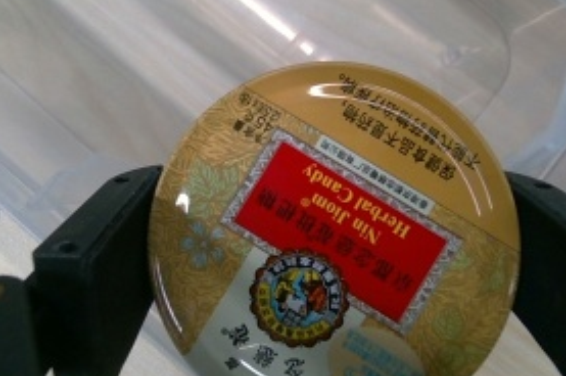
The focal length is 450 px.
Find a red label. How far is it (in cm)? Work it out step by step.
Position in the image: (307, 211)
Edges: (257, 179), (421, 281)
Span in the image = sqrt((421 - 257)^2 + (281 - 179)^2) = 193 px
True span: about 3.4 cm
Depth = focal length * true span / span in the image = 450 * 3.4 / 193 = 7.9 cm
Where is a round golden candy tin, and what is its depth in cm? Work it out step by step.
Position in the image: (336, 246)
Edges: (150, 232), (517, 232)
Span in the image = 517 - 150 = 367 px
True span: about 6.6 cm
Depth = focal length * true span / span in the image = 450 * 6.6 / 367 = 8.1 cm
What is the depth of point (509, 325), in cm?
20.5
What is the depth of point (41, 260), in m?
0.063
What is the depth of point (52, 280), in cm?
6.3
